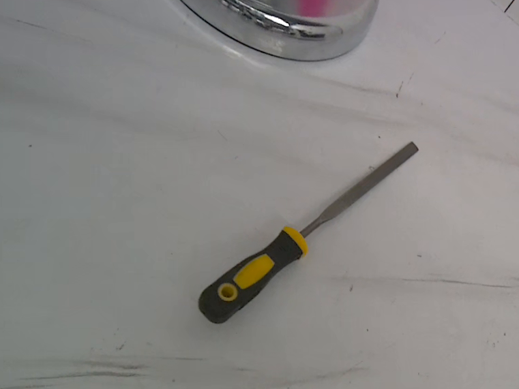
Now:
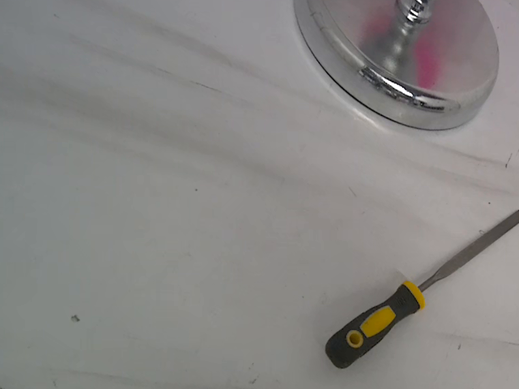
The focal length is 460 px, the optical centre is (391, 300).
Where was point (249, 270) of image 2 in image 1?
[107, 231]
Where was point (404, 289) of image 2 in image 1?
[284, 235]
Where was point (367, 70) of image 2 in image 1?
out of view
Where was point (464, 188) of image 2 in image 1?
[352, 123]
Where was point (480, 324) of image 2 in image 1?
[372, 263]
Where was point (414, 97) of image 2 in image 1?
[289, 25]
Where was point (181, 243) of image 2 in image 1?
[19, 208]
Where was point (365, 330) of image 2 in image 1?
[239, 281]
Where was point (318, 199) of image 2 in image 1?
[183, 147]
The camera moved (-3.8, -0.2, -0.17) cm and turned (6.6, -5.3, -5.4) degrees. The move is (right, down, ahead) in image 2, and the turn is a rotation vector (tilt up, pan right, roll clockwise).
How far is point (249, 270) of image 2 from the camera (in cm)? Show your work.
Match in image 1: (107, 231)
Lens distortion: small
With the camera's turn undone = (107, 231) rotated by (-6.6, 5.3, 5.4) degrees = (171, 264)
Parallax in x = 171 − 249 = -78 px
Pixels from centre = 171 − 391 = -220 px
Depth = (focal length × move right − pixels from centre × move ahead) ÷ parallax = (460 × (-3.8) − (-220) × (-0.17)) ÷ (-78) = (-1748 − 37.4) ÷ (-78) = -1785.4 ÷ (-78) = 22.9 cm
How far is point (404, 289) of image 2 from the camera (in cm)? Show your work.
Match in image 1: (284, 235)
Lens distortion: small
With the camera's turn undone = (284, 235) rotated by (-6.6, 5.3, 5.4) degrees = (333, 281)
Parallax in x = 333 − 404 = -71 px
Pixels from centre = 333 − 391 = -58 px
Depth = (focal length × move right − pixels from centre × move ahead) ÷ parallax = (460 × (-3.8) − (-58) × (-0.17)) ÷ (-71) = (-1748 − 9.86) ÷ (-71) = -1757.86 ÷ (-71) = 24.8 cm
